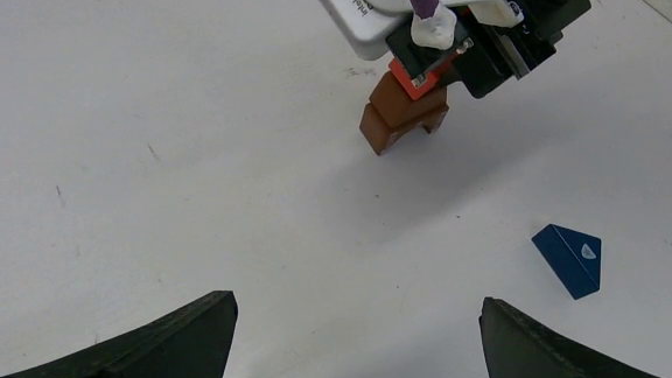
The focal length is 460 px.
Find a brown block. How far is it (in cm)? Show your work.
Position in the image: (398, 110)
Opposite edges: (371, 94), (431, 111)
Size in pixels = √((431 - 371)² + (111 - 94)²) = 62 px
Real size ≈ 4.6 cm
Distance = focal length × real size / size in pixels = 460 × 4.6 / 62 = 34.1 cm
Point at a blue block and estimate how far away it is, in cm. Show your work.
Position in the image: (572, 251)
Opposite edges: (556, 225), (600, 287)
Size in pixels = √((600 - 556)² + (287 - 225)²) = 76 px
Real size ≈ 5.3 cm
Distance = focal length × real size / size in pixels = 460 × 5.3 / 76 = 32.1 cm
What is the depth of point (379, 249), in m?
0.327
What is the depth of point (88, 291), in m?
0.279
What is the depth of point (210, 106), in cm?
34.1
